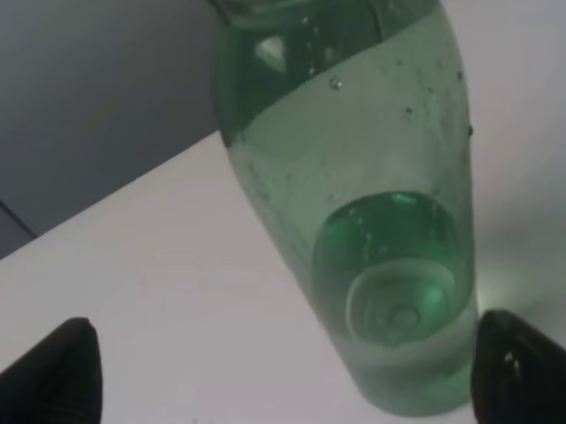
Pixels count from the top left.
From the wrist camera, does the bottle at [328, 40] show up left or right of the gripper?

right

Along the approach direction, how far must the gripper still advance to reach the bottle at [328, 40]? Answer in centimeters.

2.3

